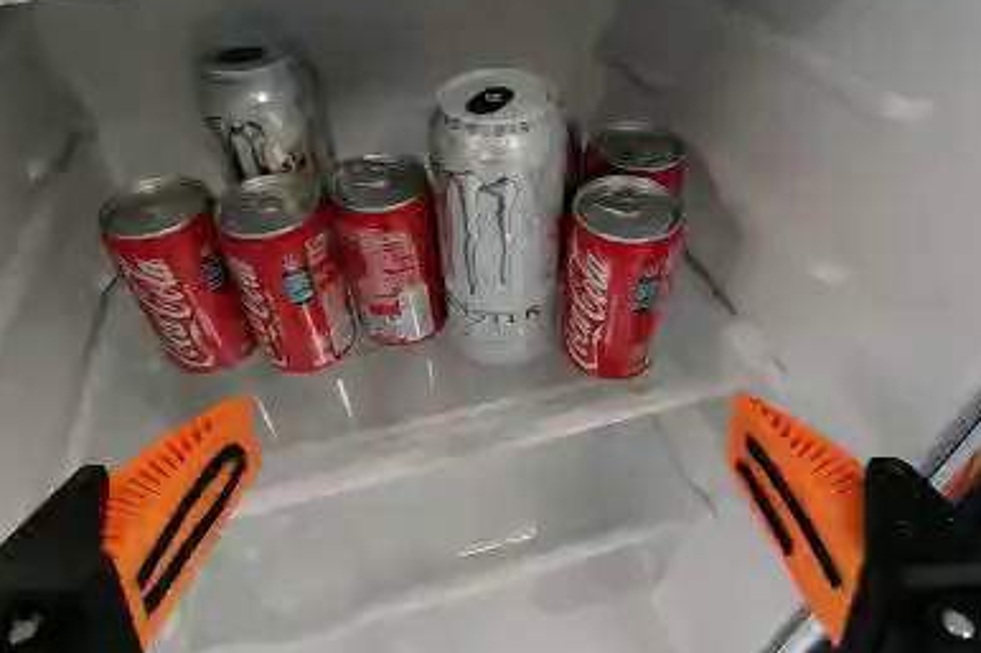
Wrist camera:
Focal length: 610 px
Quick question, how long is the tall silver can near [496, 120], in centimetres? 15.8 centimeters
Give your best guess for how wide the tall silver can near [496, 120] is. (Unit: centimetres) 6.0 centimeters
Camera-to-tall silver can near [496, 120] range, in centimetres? 26.3 centimeters
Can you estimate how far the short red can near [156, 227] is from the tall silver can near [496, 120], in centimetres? 17.5 centimeters
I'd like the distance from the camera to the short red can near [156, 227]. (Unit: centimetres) 29.6 centimeters
